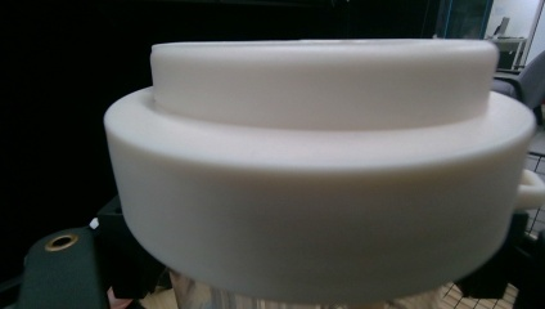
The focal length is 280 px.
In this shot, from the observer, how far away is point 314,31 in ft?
3.953

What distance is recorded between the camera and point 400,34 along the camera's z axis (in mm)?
1178

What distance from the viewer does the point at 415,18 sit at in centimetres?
113.7

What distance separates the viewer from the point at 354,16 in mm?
1254

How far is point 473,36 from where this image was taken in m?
1.456

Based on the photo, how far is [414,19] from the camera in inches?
44.91

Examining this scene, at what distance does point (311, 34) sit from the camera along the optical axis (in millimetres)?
1199
